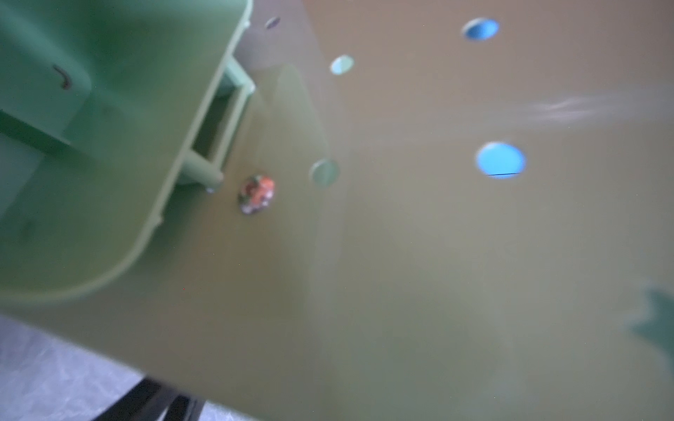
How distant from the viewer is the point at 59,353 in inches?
4.25

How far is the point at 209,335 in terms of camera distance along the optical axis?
0.172 feet

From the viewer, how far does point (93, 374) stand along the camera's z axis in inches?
4.67

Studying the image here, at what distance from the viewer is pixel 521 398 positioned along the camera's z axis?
0.04 metres

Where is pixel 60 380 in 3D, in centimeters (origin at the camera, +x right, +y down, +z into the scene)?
(-12.4, 7.5, 10.8)

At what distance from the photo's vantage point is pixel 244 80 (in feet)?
0.22

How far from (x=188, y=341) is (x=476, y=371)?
5.7 centimetres

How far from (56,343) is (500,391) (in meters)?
0.17

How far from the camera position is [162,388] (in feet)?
0.20

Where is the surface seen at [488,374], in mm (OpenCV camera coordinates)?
(28, 28, 42)

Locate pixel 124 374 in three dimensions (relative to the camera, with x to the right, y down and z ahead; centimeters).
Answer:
(-11.3, 8.7, 13.1)

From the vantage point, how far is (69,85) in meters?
0.10

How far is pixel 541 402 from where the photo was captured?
3.8cm

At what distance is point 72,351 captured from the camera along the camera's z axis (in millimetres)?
112
